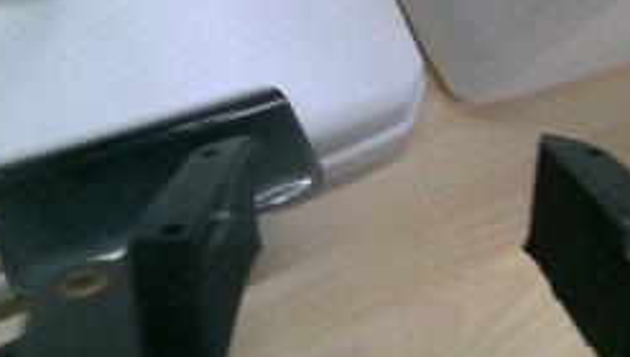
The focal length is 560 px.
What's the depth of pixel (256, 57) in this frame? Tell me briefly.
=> Relative to the camera, pixel (256, 57) sits at a depth of 14.8 cm.
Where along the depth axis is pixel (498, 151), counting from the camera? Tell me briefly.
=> Along the camera's viewing axis, pixel (498, 151) is 19.7 cm out.
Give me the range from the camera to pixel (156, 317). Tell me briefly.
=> Seen from the camera, pixel (156, 317) lies at a depth of 7.5 cm.
